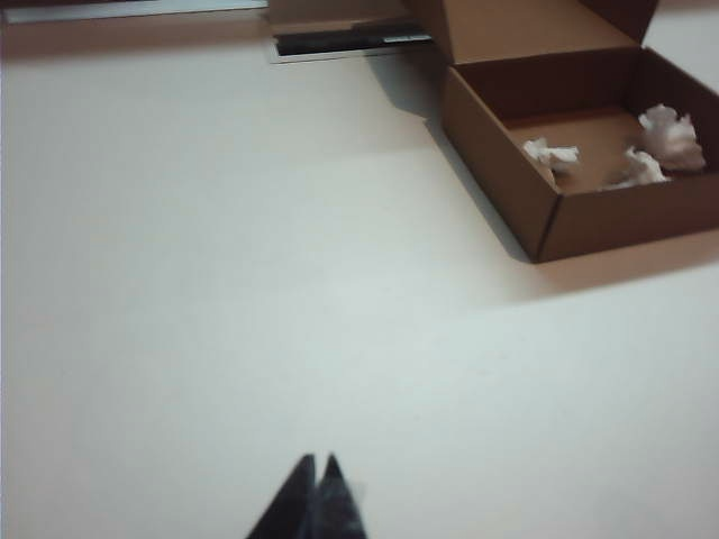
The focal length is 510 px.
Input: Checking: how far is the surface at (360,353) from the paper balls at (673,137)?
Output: 33.1cm
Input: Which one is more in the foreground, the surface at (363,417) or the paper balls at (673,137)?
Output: the surface at (363,417)
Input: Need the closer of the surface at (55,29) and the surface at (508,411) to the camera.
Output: the surface at (508,411)
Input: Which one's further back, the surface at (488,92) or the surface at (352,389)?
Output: the surface at (488,92)
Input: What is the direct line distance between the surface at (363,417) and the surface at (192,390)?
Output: 9.9cm
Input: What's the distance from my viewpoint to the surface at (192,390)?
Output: 29.3cm
